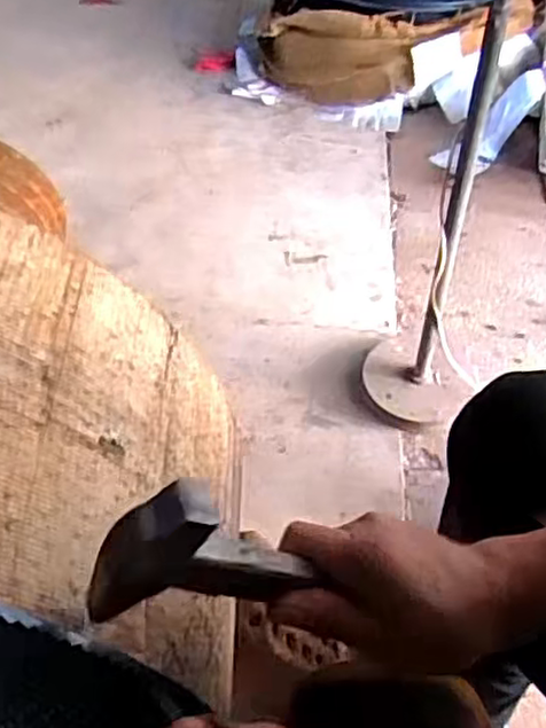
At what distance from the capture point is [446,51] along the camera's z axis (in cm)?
152.5

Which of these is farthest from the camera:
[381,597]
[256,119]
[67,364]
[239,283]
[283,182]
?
[256,119]

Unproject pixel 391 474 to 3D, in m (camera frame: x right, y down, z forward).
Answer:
(0.164, 0.152, 1.069)

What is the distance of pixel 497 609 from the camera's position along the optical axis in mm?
398

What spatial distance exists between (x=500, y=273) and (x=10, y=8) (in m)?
1.35

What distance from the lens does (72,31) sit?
1897 mm

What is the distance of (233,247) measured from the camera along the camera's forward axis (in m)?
1.39

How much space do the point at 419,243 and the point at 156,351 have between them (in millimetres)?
961

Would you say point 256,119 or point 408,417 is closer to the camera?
point 408,417

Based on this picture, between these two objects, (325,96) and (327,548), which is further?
(325,96)

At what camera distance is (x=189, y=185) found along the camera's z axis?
4.938ft

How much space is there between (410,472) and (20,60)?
147.5 centimetres

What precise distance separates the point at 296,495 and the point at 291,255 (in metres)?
0.48

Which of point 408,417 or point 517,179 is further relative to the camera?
point 517,179

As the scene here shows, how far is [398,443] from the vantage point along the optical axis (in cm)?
109.7

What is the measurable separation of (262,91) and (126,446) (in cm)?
140.2

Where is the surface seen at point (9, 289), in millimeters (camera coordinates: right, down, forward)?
(-143, -41, 435)

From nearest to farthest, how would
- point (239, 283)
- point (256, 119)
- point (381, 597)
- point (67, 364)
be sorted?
point (381, 597) < point (67, 364) < point (239, 283) < point (256, 119)

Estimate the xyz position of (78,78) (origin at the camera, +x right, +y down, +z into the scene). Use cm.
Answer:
(-43.2, -63.7, 178.0)

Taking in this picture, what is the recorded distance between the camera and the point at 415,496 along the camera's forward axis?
3.457 feet

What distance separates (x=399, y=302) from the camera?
50.50 inches

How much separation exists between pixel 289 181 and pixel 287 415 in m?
0.55

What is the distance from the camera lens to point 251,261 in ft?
4.49
